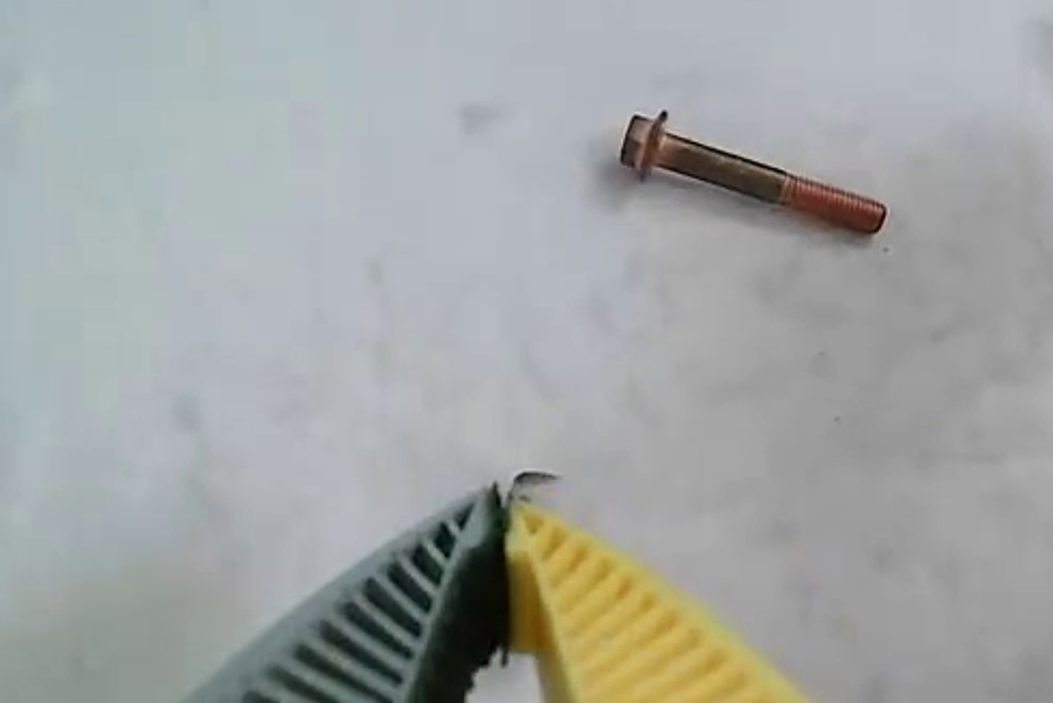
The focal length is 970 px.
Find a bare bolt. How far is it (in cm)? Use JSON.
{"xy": [748, 179], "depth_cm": 25.3}
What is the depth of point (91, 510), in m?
0.21
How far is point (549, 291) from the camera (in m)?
0.24
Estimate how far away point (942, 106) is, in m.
0.28
